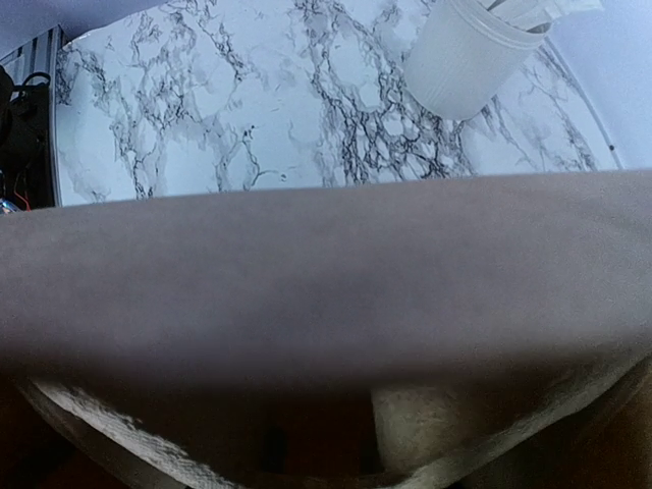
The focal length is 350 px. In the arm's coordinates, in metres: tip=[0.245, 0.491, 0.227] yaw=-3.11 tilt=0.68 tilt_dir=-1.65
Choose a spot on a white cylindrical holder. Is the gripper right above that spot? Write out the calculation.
White cylindrical holder: pixel (467, 51)
Where the gripper would land: (297, 352)
Error right in the picture ≈ 0.142 m
Error up in the picture ≈ 0.250 m
Picture right, in the arm's axes = (cos(yaw), sin(yaw)) = (cos(-3.11), sin(-3.11)) = (-1.000, -0.032)
Picture up, in the arm's axes = (-sin(yaw), cos(yaw)) = (0.032, -1.000)
Move = error right × picture right + error up × picture up = 0.142 × (-1.000, -0.032) + 0.250 × (0.032, -1.000) = (-0.134, -0.255) m
New position = tip + move = (0.245, 0.491) + (-0.134, -0.255) = (0.111, 0.236) m
Length of the move = √((-0.134)² + (-0.255)²) = 0.288 m
Lined up (within 0.02 m)? 0.288 ≥ 0.02, so no
